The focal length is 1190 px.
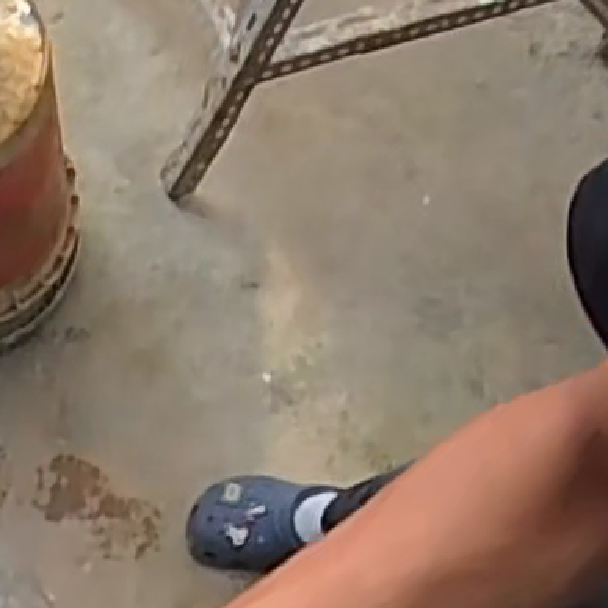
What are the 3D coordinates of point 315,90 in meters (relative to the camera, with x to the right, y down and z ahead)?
(0.017, -0.307, 1.703)

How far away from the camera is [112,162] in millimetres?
1629

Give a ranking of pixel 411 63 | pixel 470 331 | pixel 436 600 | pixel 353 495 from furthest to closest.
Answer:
pixel 411 63, pixel 470 331, pixel 353 495, pixel 436 600

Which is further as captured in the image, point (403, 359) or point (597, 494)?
point (403, 359)

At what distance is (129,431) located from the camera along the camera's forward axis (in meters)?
1.506

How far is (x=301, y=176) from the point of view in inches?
66.46

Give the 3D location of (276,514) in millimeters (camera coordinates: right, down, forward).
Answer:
(-34, 239, 1399)

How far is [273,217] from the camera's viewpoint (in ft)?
5.450

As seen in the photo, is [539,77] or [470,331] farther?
[539,77]

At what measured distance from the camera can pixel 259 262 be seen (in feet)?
5.377

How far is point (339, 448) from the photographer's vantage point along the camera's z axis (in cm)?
154.3

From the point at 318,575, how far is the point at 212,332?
112.9 cm

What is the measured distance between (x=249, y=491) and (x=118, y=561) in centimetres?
17.6

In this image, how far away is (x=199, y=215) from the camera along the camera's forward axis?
1.636 meters

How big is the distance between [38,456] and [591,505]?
1092mm

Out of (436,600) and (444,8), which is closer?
(436,600)

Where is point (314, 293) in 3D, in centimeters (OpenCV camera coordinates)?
(1.2, -1.5, 163.4)

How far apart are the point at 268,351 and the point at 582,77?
67.9cm

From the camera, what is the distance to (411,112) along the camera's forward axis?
5.774ft

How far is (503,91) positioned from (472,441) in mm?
1448

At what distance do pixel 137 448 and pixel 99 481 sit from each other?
0.064 meters

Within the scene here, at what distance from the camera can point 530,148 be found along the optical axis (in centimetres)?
176.9

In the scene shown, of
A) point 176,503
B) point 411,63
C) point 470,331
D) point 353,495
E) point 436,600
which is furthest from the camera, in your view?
point 411,63
